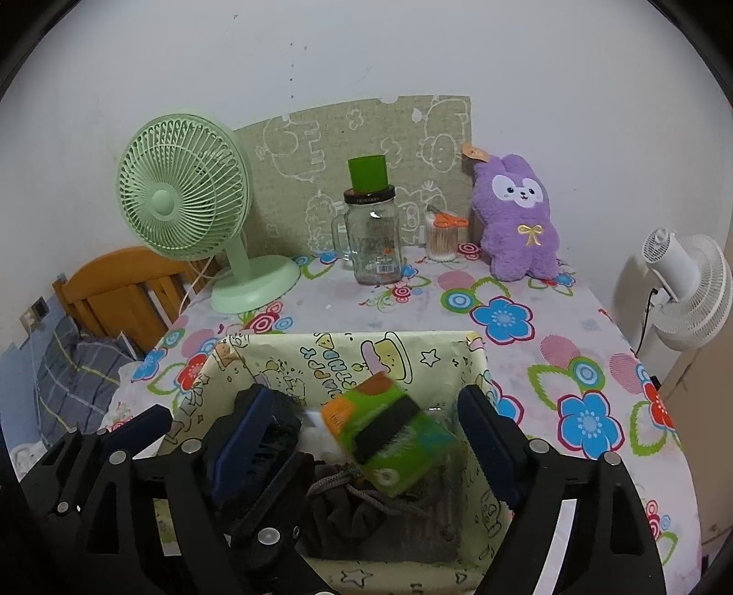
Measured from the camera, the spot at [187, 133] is 0.233 metres away.
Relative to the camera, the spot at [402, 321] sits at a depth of 0.355 metres.
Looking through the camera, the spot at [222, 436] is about 0.077 metres away.
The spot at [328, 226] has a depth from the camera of 0.531 metres.
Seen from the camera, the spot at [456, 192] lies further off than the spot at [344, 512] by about 0.338 metres.
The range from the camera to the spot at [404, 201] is 0.489 metres.
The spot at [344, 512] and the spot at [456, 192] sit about 0.508 metres from each other.
